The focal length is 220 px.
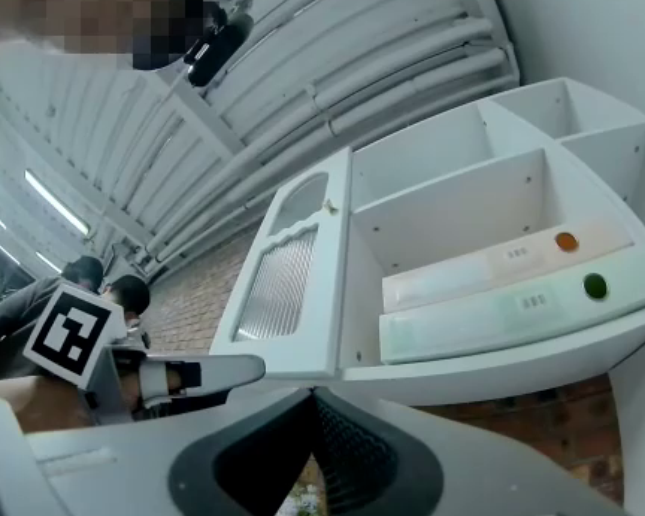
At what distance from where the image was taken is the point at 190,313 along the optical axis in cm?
138.6

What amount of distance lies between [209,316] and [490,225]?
4.376 feet

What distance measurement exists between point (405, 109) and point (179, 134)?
1707 mm

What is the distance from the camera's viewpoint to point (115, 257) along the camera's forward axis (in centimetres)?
253.1

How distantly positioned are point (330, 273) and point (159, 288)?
299.2 cm

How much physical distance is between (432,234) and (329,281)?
0.270m

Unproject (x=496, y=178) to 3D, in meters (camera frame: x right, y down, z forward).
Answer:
(0.313, -0.151, 0.345)

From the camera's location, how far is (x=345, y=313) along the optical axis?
0.313 meters

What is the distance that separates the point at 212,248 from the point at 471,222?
6.779 feet

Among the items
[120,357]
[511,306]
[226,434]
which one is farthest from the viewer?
[511,306]

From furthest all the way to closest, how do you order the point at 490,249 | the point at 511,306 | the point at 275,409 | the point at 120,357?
the point at 490,249, the point at 511,306, the point at 120,357, the point at 275,409

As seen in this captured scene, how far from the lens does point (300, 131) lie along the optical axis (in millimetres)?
1297

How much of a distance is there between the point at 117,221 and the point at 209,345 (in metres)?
2.420

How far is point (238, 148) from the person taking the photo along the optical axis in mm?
1580

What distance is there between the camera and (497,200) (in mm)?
373

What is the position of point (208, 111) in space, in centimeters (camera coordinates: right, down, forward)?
(-82.0, -109.3, 141.2)

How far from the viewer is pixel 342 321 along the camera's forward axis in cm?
30.1

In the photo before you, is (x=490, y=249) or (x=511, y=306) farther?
(x=490, y=249)

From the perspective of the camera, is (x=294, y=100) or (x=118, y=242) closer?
(x=294, y=100)

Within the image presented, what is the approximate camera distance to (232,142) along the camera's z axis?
60.84 inches

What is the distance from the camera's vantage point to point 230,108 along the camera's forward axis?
1.448 meters

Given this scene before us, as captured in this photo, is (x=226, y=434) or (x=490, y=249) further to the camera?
(x=490, y=249)

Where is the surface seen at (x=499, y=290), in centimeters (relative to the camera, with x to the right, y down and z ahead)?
(18.1, 2.9, 19.6)
